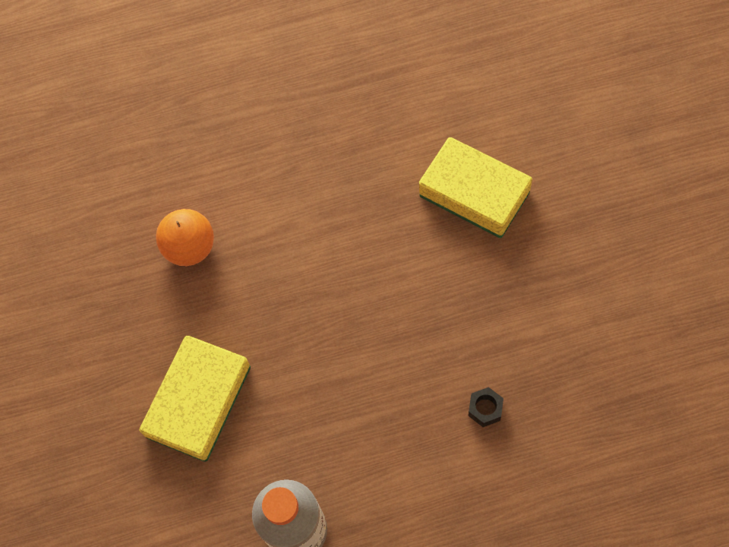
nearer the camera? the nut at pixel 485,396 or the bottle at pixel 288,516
bottle
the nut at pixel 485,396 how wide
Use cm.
3.1
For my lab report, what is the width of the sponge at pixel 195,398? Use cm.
7.4
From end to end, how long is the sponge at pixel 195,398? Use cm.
11.0
